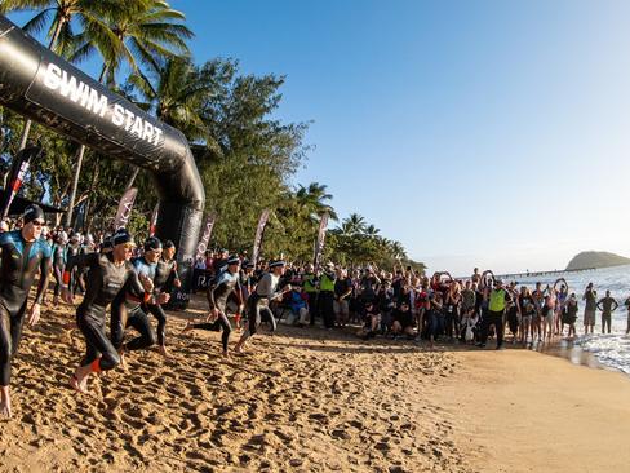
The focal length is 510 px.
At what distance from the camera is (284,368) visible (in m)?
7.91

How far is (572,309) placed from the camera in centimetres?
1685

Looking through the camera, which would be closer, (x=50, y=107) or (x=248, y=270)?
(x=50, y=107)

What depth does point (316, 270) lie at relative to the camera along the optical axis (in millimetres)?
15523

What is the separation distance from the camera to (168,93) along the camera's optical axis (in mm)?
23533

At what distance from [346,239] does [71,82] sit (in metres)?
60.7

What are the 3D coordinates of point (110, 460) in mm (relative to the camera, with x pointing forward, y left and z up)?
(4157, 1670, -1828)

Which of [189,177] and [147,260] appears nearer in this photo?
[147,260]

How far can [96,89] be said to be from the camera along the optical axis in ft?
24.4

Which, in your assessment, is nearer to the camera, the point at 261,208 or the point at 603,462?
the point at 603,462

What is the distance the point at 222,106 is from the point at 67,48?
25.6 feet

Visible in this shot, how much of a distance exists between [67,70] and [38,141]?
2242cm

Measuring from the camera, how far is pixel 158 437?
15.5 ft

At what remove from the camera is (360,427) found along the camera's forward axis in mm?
5729

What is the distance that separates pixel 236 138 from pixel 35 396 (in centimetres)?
2160

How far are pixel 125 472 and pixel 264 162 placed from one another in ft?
75.9

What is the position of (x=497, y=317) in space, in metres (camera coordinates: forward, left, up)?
(12.61, -4.53, -2.00)

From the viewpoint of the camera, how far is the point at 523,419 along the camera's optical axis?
21.6 ft

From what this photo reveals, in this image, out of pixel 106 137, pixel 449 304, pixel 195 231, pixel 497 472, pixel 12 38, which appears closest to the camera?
pixel 497 472

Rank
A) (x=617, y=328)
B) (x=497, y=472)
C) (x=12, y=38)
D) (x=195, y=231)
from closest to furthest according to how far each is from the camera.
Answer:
(x=497, y=472) < (x=12, y=38) < (x=195, y=231) < (x=617, y=328)

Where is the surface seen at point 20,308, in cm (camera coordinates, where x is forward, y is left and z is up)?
(499, 289, -70)

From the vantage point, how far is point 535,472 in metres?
4.86

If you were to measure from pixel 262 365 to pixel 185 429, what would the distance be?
2924 mm
